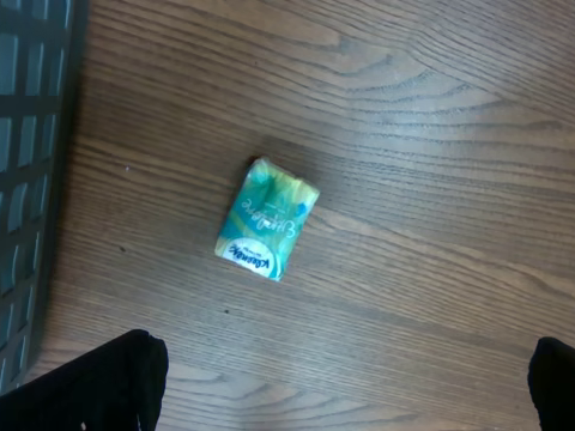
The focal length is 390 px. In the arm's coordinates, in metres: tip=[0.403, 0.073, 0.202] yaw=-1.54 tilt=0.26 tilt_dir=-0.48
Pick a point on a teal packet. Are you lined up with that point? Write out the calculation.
Teal packet: pixel (276, 199)
Where the gripper would land: (309, 206)
Gap right in the picture ≈ -0.022 m
Gap up in the picture ≈ 0.005 m
Picture right, in the arm's axes = (cos(yaw), sin(yaw)) = (cos(-1.54), sin(-1.54)) = (0.031, -1.000)
Picture up, in the arm's axes = (-sin(yaw), cos(yaw)) = (1.000, 0.031)
Move = gap right · picture right + gap up · picture up = -0.022 · (0.031, -1.000) + 0.005 · (1.000, 0.031) = (0.004, 0.022) m
Goal = tip + move = (0.403, 0.073) + (0.004, 0.022) = (0.407, 0.095) m
Length of the move = √(0.004² + 0.022²) = 0.022 m
Lined up (within 0.02 m)? 0.022 ≥ 0.02, so no
